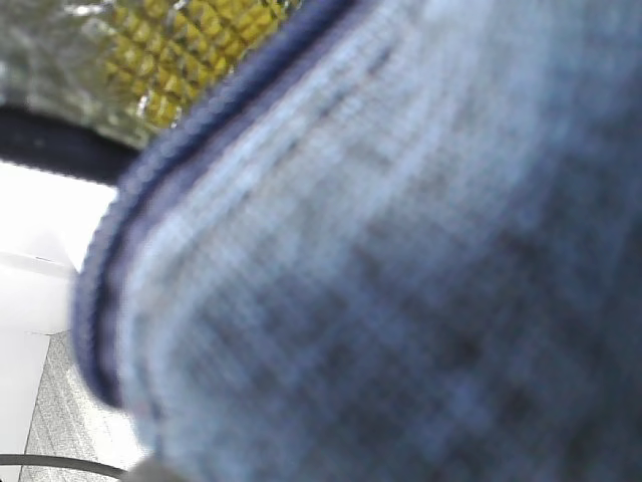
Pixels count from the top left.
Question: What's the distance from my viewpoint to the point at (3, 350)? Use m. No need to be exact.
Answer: Roughly 1.2 m.

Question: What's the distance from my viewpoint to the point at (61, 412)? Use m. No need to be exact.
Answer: Roughly 1.3 m.

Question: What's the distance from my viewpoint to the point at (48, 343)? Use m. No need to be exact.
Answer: Roughly 1.3 m.

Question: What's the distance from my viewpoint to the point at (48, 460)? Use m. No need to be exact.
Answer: Roughly 0.3 m.

